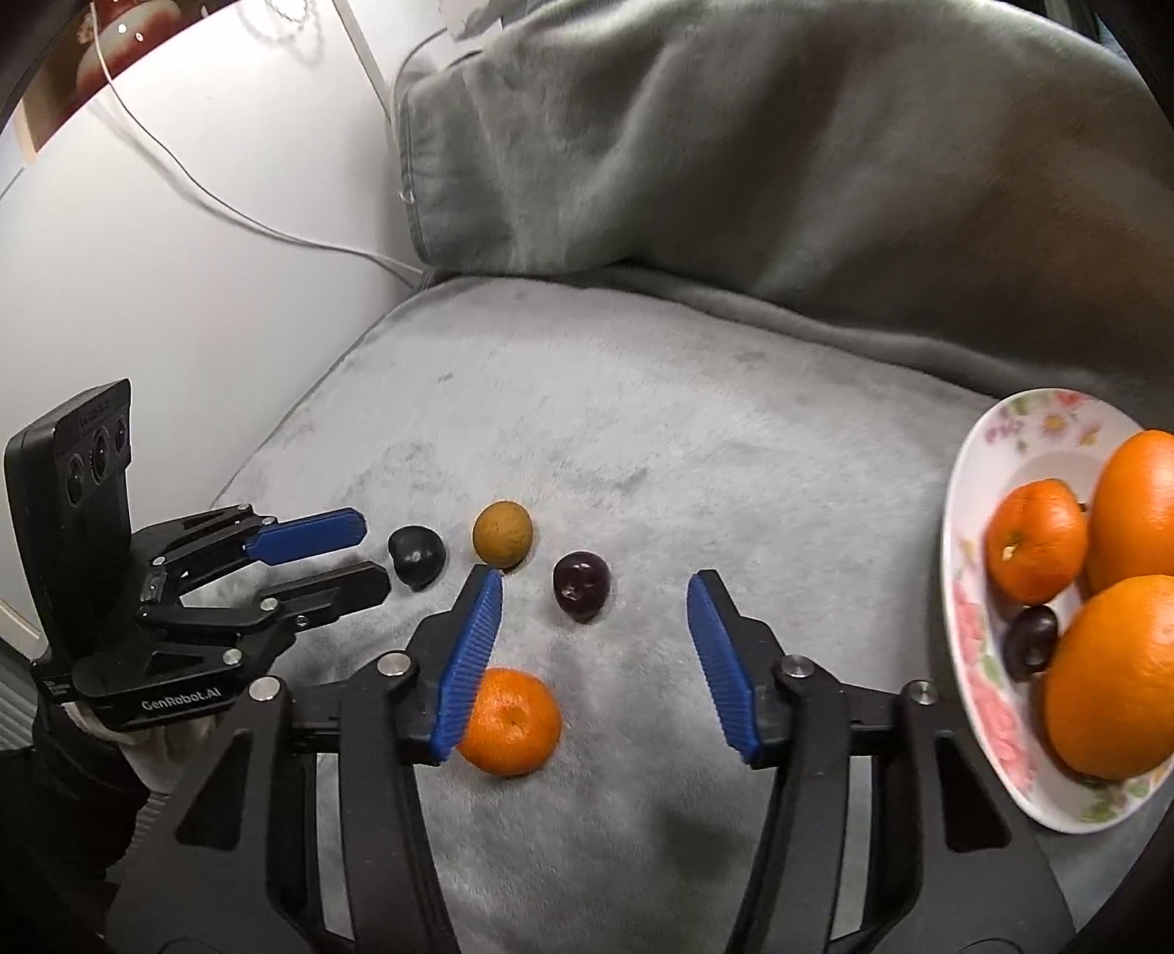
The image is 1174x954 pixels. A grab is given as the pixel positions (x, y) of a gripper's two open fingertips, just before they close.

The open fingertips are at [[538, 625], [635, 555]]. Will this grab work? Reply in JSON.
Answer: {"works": true}

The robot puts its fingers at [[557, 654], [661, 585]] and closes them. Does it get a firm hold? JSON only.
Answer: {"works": false, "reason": "slips"}

